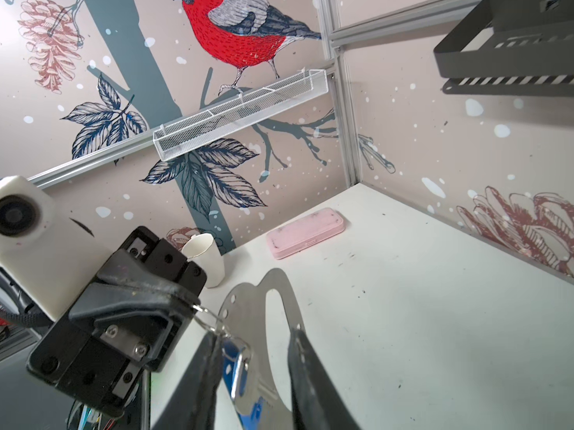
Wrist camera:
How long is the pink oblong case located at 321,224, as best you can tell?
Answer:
At its longest, the pink oblong case located at 321,224 measures roughly 8.1 inches.
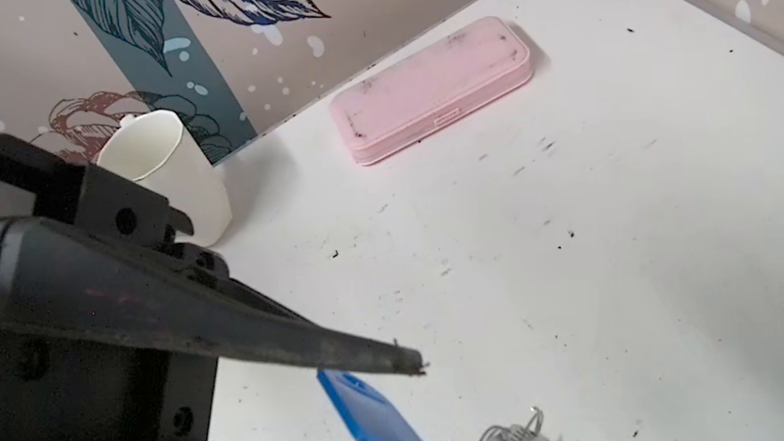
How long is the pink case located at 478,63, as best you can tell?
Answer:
At its longest, the pink case located at 478,63 measures roughly 8.0 inches.
